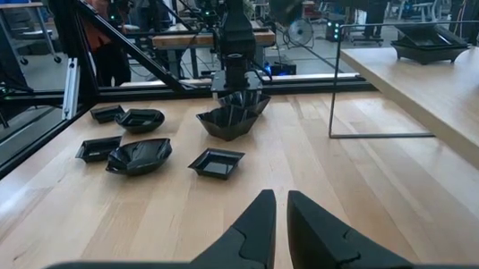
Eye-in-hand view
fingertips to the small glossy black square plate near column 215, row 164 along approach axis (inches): 12.0
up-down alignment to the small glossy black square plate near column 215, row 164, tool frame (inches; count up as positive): -3.9
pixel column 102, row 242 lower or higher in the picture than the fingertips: lower
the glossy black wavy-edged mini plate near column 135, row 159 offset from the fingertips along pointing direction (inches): 11.9
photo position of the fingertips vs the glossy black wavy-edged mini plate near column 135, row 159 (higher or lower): lower
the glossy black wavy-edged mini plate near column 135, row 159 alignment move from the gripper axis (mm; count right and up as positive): [-183, -89]
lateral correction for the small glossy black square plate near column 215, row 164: left
